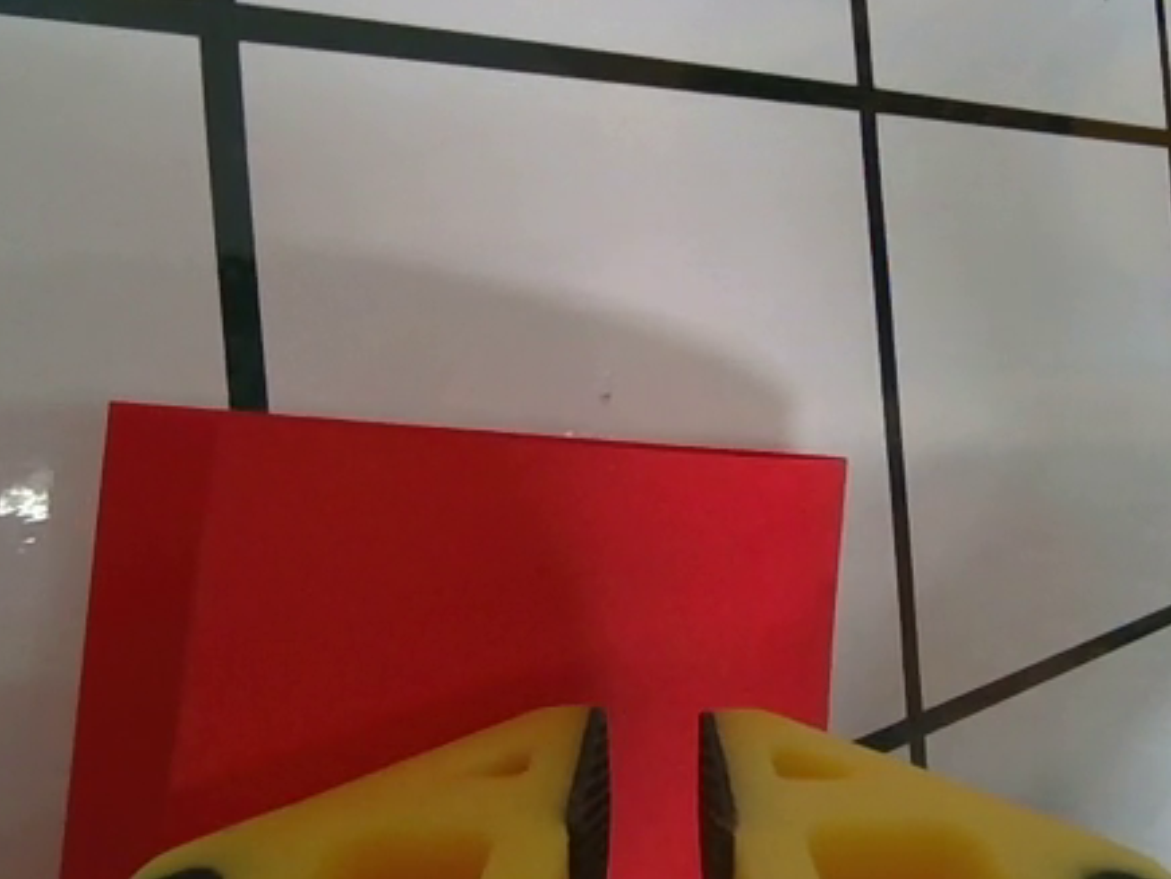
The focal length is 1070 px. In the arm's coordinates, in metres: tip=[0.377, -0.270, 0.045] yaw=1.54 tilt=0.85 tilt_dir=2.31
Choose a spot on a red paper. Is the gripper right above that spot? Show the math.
Red paper: at (331, 598)
Where the gripper would land: (494, 702)
Gap right in the picture ≈ -0.017 m
Gap up in the picture ≈ 0.012 m
Picture right, in the arm's axes = (cos(yaw), sin(yaw)) = (cos(1.54), sin(1.54)) = (0.031, 1.000)
Picture up, in the arm's axes = (-sin(yaw), cos(yaw)) = (-1.000, 0.031)
Move = gap right · picture right + gap up · picture up = -0.017 · (0.031, 1.000) + 0.012 · (-1.000, 0.031) = (-0.013, -0.017) m
Target = tip + move = (0.377, -0.270) + (-0.013, -0.017) = (0.364, -0.287) m
Distance to move = √((-0.013)² + (-0.017)²) = 0.021 m
Lined up (within 0.02 m)? 0.021 ≥ 0.02, so no
